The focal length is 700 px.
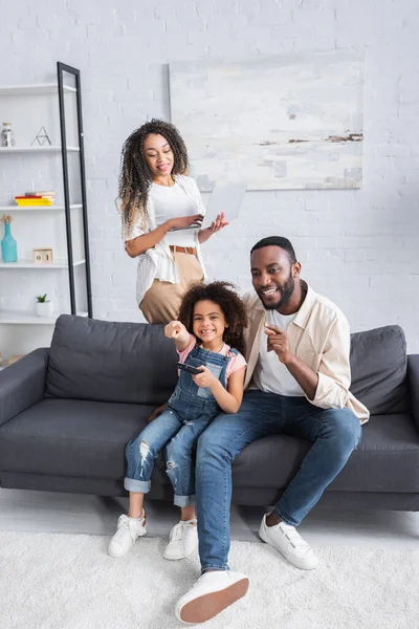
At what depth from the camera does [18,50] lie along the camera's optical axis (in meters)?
4.23

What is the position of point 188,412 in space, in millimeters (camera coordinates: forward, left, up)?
(2396, 74, -335)

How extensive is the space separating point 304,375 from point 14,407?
109 centimetres

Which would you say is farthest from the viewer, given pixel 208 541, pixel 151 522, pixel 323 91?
pixel 323 91

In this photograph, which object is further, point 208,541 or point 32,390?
point 32,390

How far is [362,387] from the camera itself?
8.29ft

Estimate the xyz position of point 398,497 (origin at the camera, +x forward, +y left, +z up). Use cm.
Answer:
(226, -61, -59)

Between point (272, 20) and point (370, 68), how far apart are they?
2.00 feet

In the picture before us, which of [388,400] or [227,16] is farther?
[227,16]

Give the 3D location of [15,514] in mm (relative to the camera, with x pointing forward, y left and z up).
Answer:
(2537, 704, -723)

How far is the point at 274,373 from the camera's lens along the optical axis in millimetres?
2414

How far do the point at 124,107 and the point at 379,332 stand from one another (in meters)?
2.33

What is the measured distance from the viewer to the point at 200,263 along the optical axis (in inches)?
116

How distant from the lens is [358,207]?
160 inches

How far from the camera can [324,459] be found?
2.14 metres

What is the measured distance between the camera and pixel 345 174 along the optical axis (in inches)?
158

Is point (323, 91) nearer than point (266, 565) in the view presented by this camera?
No

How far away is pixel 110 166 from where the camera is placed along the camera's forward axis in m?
4.26

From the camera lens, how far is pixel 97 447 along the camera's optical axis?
92.3 inches

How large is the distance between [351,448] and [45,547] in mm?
1043

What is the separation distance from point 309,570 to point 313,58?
2.83 metres

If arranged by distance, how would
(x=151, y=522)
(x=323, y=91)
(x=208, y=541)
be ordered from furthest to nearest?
1. (x=323, y=91)
2. (x=151, y=522)
3. (x=208, y=541)

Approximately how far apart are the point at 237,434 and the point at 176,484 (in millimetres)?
254
